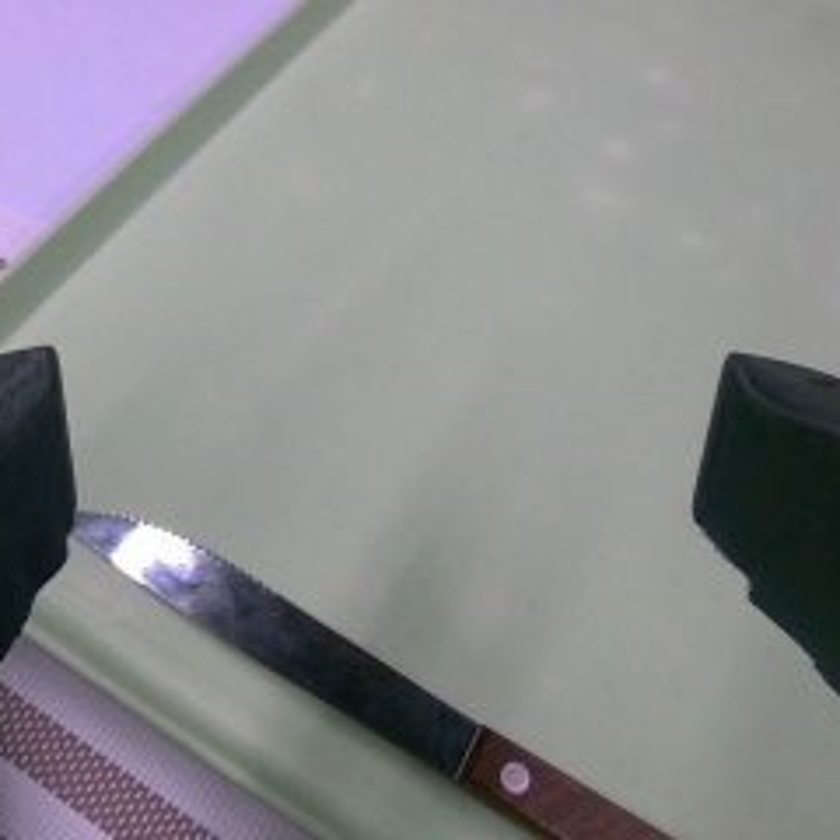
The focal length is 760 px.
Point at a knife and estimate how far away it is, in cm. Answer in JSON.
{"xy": [327, 673], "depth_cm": 17.0}
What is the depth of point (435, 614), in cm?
17.9
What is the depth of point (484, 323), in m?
0.221
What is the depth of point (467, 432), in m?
0.203
